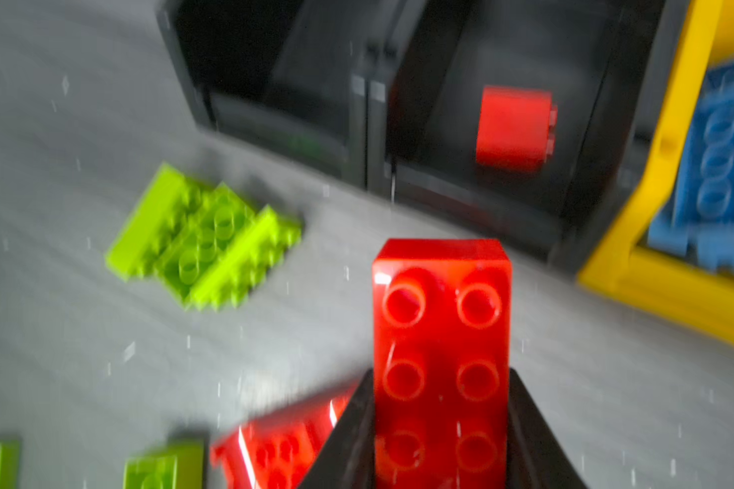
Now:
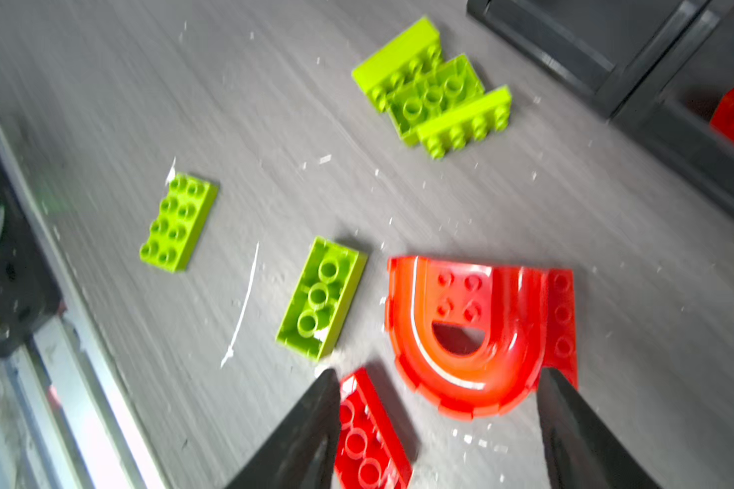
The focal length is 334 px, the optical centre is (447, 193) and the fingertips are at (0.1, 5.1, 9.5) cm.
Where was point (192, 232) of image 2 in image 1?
out of view
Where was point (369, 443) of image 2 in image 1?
out of view
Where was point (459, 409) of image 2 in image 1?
out of view
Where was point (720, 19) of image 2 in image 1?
[389, 86]
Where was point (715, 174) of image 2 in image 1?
[475, 220]
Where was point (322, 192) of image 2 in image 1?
[137, 391]
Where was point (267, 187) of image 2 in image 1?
[74, 413]
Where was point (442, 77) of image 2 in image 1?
[211, 215]
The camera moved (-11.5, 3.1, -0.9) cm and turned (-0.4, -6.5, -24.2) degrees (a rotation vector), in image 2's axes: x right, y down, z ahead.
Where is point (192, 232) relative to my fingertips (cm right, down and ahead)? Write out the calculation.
Match in image 1: out of view, so can't triangulate
Depth ≈ 25.1 cm
Right of the camera = (x − centre x) × depth / focal length = (192 − 447) × 25.1 / 334 = -19.2 cm
Down from the camera = (y − centre y) × depth / focal length = (232 − 193) × 25.1 / 334 = 2.9 cm
From the fingertips = (right, down, depth) − fingertips = (-19.2, 2.9, 25.1) − (0.1, 5.1, 9.5) = (-19.3, -2.2, 15.6) cm
If I closed now, would that point be between the fingertips? no
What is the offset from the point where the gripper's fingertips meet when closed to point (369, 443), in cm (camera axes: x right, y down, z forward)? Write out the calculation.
Match in image 1: out of view, so can't triangulate
Depth ≈ 19.1 cm
Right of the camera ≈ -4.5 cm
Down from the camera ≈ 13.3 cm
From the fingertips = (right, down, depth) − fingertips = (-4.5, 13.3, 19.1) − (0.1, 5.1, 9.5) = (-4.6, 8.2, 9.6) cm
If I closed now, would that point be between the fingertips? no
